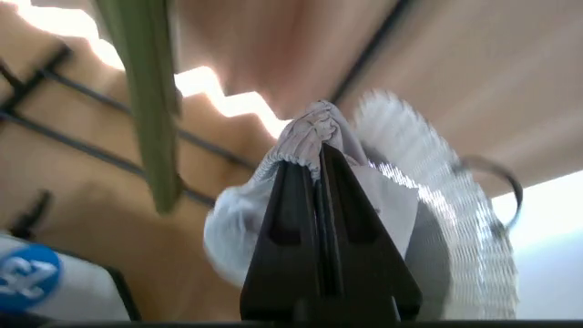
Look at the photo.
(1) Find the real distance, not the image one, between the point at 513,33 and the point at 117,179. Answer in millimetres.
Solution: 917 millimetres
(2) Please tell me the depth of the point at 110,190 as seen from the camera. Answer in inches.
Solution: 29.2 inches
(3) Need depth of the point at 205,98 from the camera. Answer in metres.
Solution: 0.919 metres
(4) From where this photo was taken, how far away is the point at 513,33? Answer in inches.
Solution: 20.6 inches
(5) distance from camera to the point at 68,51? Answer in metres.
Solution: 0.785 metres
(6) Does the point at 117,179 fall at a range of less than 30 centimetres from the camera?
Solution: no
